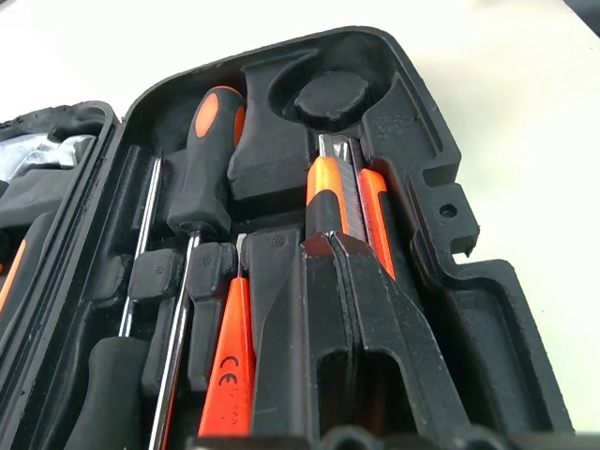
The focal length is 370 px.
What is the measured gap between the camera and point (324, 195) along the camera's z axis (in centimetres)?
11.2

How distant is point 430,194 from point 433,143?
25 millimetres

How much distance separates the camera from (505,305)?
0.297ft

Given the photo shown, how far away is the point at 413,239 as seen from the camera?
11.0 centimetres

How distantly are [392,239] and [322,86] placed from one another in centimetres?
8.8

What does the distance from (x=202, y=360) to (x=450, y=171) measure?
0.10m

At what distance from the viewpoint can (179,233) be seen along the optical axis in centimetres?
14.0

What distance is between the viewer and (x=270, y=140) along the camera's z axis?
149 mm

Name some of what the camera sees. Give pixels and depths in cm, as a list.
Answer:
- slim orange screwdriver (230,361): 10.1 cm

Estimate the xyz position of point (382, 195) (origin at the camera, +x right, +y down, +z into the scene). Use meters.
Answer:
(0.028, -0.010, 0.124)

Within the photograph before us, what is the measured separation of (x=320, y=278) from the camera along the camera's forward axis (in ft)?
0.23

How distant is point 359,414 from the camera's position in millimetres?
61

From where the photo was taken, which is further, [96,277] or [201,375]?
[96,277]

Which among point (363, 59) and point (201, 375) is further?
point (363, 59)

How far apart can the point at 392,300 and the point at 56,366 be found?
10.8 centimetres

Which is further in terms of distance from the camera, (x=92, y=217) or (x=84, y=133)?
(x=84, y=133)

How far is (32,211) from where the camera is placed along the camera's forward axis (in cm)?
16.2

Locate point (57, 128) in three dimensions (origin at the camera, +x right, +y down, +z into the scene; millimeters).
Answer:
(-132, -53, 201)
